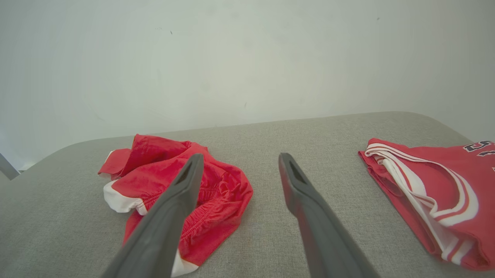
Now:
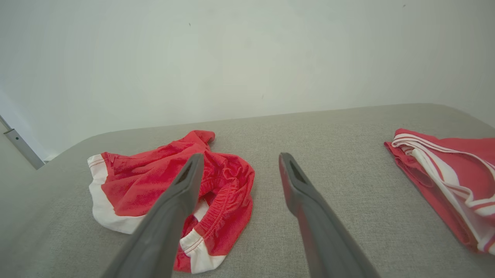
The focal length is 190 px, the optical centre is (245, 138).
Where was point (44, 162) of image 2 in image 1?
[19, 172]
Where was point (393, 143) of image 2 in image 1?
[366, 153]
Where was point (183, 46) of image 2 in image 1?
[164, 54]
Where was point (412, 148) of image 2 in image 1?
[383, 158]
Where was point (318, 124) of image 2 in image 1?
[297, 133]
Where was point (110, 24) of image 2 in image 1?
[89, 30]
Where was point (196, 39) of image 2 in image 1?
[178, 47]
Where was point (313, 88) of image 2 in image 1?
[294, 96]
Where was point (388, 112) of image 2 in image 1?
[364, 121]
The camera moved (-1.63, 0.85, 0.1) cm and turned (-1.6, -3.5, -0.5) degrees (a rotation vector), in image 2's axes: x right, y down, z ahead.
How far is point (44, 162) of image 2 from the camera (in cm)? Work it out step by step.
In image 1: (19, 172)
Lens distortion: too large to triangulate
Depth ≈ 95.1 cm
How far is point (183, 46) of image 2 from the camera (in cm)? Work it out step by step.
In image 1: (164, 54)
Lens distortion: small
With the camera's turn undone = (164, 54) rotated by (1.6, 3.5, 0.5) degrees = (177, 49)
Disparity in x = 177 - 183 = -6 px, too small to triangulate
Depth ≈ 56.3 cm
